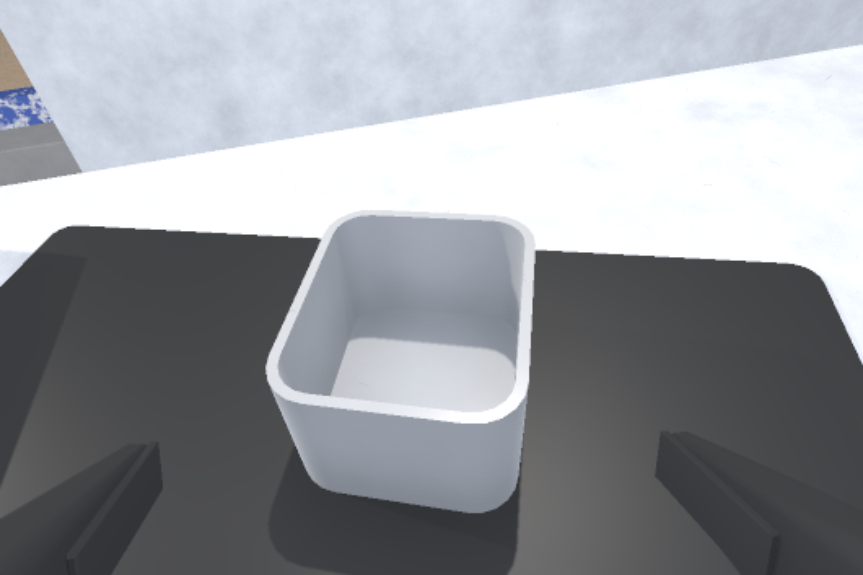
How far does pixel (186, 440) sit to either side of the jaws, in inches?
Left: 3.8 inches
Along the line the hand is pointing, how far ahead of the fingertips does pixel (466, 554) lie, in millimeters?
84 millimeters
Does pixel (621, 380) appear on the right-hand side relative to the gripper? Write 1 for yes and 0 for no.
1
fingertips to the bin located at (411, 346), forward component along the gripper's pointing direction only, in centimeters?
17.4 centimeters
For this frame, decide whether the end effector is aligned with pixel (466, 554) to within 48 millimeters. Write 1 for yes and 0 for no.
0
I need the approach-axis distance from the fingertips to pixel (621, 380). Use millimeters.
142 millimeters
